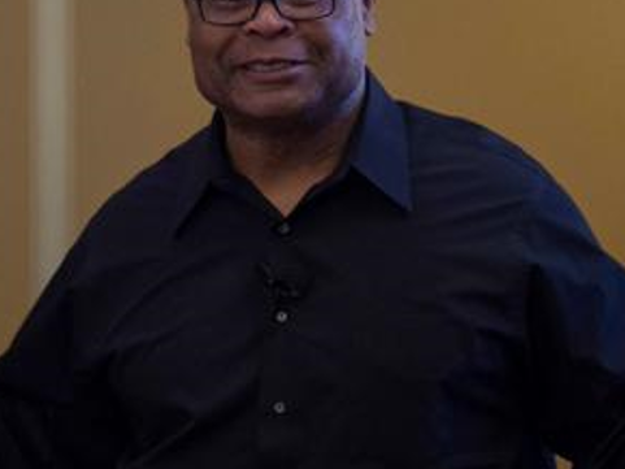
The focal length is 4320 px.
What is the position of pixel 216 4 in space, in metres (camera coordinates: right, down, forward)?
(-0.11, -0.27, 5.10)

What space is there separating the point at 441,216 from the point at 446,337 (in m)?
0.22

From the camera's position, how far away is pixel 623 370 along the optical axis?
4.97 meters

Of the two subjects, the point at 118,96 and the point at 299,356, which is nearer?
the point at 299,356

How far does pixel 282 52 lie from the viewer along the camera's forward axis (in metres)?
5.02

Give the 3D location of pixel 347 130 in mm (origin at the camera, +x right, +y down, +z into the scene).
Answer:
(43, -126, 5254)

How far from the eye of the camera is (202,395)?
5.04m

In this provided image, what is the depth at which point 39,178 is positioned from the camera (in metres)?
12.1

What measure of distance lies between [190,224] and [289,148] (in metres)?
0.16

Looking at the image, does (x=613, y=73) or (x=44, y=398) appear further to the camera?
(x=613, y=73)

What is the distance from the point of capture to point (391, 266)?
5.06m

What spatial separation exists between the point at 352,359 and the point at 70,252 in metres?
0.64

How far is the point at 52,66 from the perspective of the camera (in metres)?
12.1

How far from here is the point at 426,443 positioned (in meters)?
4.89

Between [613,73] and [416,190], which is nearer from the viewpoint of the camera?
[416,190]

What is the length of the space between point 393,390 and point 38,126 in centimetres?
729

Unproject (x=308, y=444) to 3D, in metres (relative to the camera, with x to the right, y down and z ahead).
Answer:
(0.00, 0.24, 4.94)

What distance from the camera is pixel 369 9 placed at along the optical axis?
5.30 meters

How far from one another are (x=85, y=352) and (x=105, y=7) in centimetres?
688

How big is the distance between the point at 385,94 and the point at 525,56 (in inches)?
262

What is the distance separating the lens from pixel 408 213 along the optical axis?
5129mm
